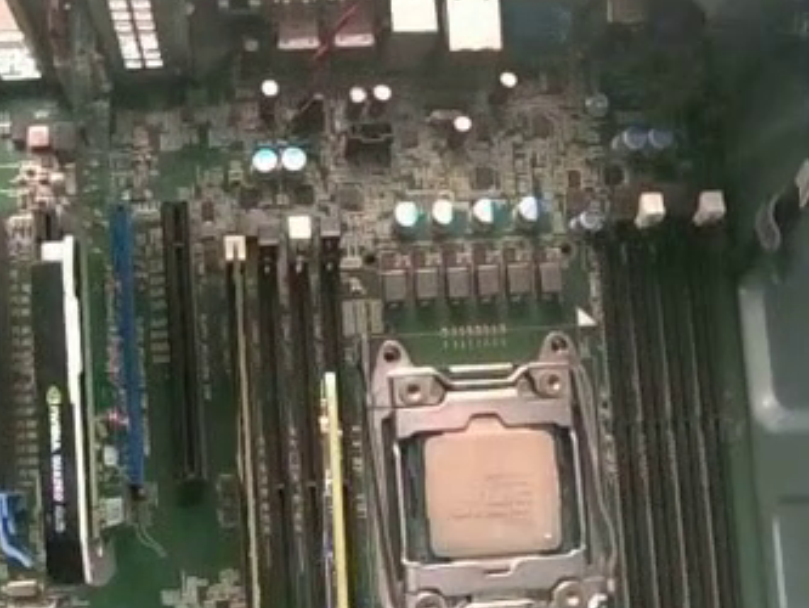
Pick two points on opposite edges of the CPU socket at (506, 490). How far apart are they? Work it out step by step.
True size ≈ 7.3 cm
Opposite edges: (374, 502), (594, 483)
Size in pixels = √((594 - 374)² + (502 - 483)²) = 221 px
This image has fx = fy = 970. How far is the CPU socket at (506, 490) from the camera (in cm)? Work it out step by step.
Depth = focal length × true size / size in pixels = 970 × 7.3 / 221 = 32.0 cm
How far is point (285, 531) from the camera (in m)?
0.310
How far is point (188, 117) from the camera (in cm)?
32.2
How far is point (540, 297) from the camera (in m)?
0.321
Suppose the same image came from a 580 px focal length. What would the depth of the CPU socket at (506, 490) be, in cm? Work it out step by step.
Depth = focal length × true size / size in pixels = 580 × 7.3 / 221 = 19.2 cm
